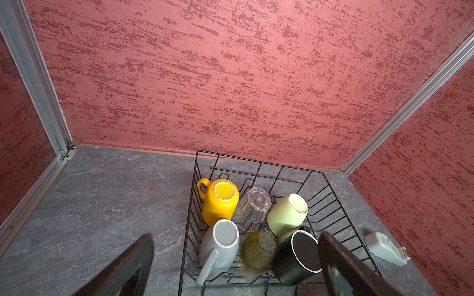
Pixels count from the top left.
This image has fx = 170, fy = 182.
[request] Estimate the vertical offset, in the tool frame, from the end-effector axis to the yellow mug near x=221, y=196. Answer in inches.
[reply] down: 7.1 in
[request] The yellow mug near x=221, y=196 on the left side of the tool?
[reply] yes
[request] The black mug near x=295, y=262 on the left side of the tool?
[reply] no
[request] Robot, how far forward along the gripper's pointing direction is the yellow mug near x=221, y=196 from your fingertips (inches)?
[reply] approx. 9.1 in
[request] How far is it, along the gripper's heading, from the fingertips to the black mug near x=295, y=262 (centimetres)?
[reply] approx. 14.0 cm
